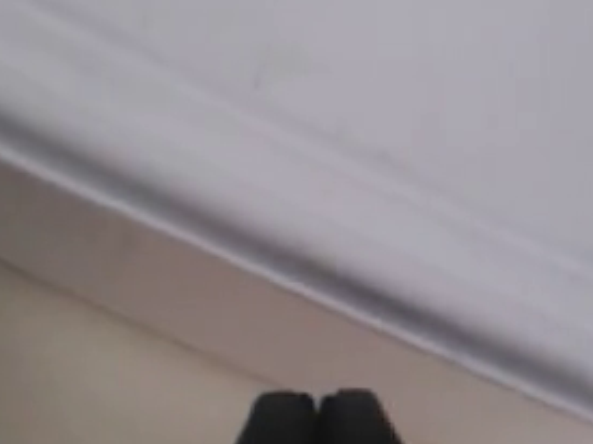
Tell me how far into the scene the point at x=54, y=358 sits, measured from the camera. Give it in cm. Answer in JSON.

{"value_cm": 17.4}

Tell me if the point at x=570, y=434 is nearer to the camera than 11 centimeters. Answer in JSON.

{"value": false}

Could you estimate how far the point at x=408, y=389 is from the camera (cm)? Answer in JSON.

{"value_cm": 18.5}

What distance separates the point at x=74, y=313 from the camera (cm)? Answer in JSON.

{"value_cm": 17.8}

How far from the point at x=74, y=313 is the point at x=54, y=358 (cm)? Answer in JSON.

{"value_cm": 0.8}

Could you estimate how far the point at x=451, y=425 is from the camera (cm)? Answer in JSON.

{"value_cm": 18.5}

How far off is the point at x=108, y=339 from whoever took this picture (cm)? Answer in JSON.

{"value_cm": 17.8}

